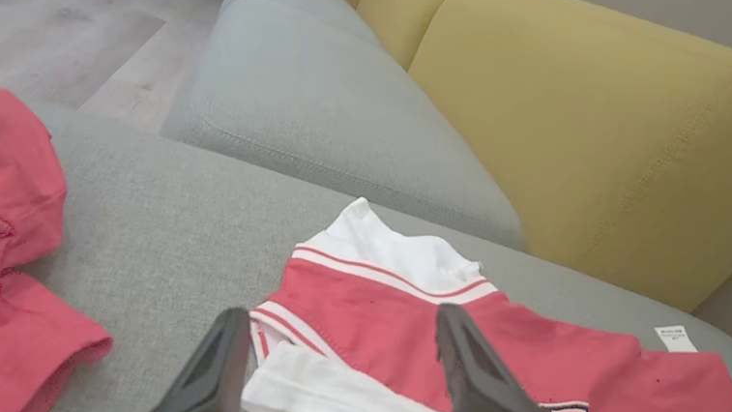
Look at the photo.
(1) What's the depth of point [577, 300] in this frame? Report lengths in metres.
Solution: ~0.486 metres
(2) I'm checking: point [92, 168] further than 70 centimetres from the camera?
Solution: no
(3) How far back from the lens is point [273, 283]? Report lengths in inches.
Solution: ~11.7 inches
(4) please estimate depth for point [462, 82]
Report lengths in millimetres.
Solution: ~1271 millimetres
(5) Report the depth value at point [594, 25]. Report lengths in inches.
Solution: ~36.7 inches
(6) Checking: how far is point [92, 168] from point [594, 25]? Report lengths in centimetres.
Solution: ~90.6 centimetres
